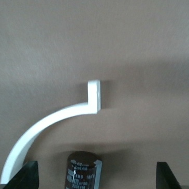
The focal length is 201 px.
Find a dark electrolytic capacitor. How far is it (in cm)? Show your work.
Position in the image: (82, 183)
Opposite edges: (65, 182), (98, 186)
Size in pixels = √((98 - 65)² + (186 - 182)²) = 33 px
Real size ≈ 2.8 cm
Distance from the camera = focal length × real size / size in pixels = 201 × 2.8 / 33 = 17.1 cm
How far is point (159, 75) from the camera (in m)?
0.176
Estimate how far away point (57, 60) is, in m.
0.177
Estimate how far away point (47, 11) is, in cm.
17.2
